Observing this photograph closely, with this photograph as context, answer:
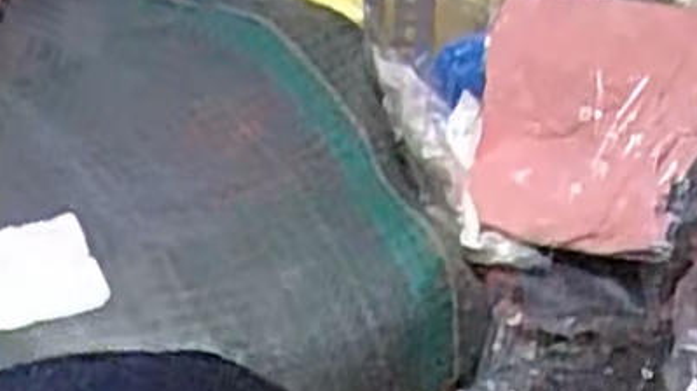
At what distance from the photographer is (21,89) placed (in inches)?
44.66

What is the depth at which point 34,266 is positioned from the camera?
2.964 feet

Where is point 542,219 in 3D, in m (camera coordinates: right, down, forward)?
(0.151, 0.018, 1.017)

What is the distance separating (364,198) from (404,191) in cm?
3.8

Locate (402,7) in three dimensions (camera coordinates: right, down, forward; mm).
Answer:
(47, -161, 1139)

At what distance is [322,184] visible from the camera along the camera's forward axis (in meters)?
0.993

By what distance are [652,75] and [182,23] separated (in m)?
0.392

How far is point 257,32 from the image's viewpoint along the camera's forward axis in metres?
1.098

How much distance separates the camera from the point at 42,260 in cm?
90.3

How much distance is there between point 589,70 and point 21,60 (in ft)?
1.519

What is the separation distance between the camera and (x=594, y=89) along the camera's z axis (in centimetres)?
106.0

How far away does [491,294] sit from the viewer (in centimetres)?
101.8

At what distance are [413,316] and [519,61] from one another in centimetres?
26.3

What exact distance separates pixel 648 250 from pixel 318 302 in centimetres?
25.2

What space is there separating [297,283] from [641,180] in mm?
273

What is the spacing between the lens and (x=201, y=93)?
1.095 m

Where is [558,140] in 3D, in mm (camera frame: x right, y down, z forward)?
(173, -46, 1083)

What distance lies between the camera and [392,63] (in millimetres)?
1075
